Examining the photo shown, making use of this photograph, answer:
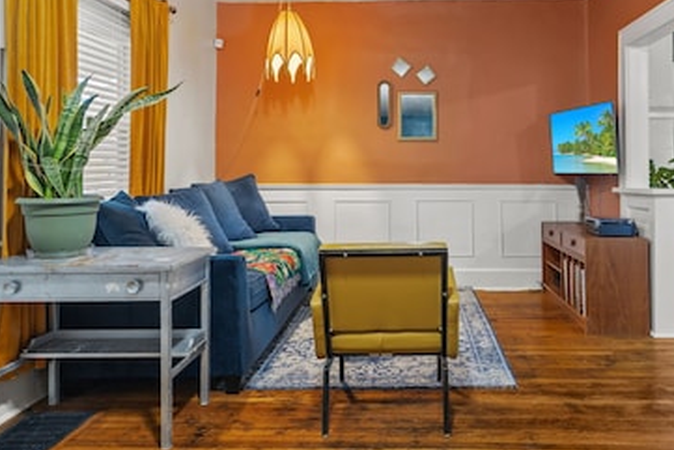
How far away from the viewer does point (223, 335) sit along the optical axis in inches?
117

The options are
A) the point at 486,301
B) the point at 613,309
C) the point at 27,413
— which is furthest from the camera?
the point at 486,301

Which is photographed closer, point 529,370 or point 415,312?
point 415,312

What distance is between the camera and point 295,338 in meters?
3.90

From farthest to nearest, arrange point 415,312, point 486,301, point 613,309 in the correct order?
point 486,301
point 613,309
point 415,312

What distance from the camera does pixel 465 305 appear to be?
182 inches

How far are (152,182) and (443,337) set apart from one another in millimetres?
2487

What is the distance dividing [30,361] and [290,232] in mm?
2461

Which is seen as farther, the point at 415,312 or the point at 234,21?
the point at 234,21

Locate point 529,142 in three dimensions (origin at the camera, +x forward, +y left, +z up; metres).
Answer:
(5.14, -1.83, 0.78)

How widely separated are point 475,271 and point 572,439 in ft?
9.75

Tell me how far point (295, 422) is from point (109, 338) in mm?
973

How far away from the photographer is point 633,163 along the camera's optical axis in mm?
4023

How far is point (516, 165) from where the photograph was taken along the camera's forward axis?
5178 millimetres

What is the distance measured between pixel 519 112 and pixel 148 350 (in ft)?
12.8

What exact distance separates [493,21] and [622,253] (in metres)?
2.57

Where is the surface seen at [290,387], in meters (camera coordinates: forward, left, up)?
(3.07, 0.22, -0.82)

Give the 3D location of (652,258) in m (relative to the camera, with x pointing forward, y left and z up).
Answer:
(3.68, -2.16, -0.23)

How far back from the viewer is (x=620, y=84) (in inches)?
160

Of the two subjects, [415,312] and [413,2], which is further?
[413,2]

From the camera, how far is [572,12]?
494cm

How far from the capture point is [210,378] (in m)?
3.02

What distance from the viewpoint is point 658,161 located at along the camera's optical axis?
179 inches
